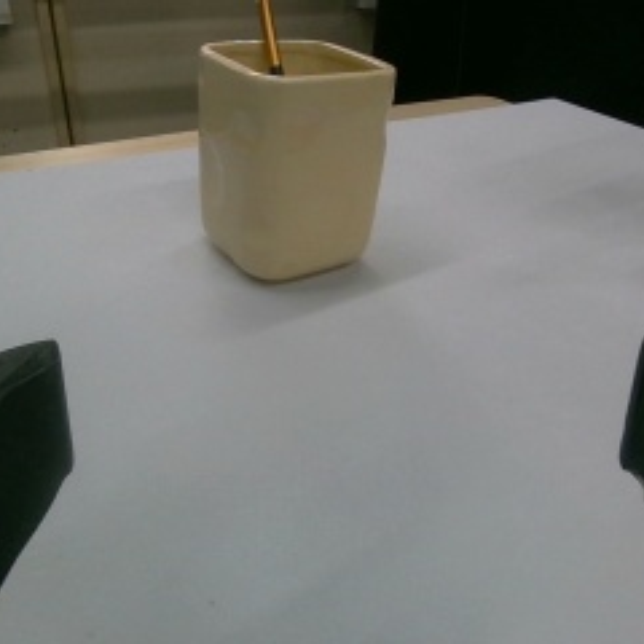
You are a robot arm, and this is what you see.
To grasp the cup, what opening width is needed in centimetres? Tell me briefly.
From the image, the width of the cup is estimated at 9.8 cm.

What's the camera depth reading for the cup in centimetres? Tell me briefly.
The cup has a depth from the camera of 27.2 cm.

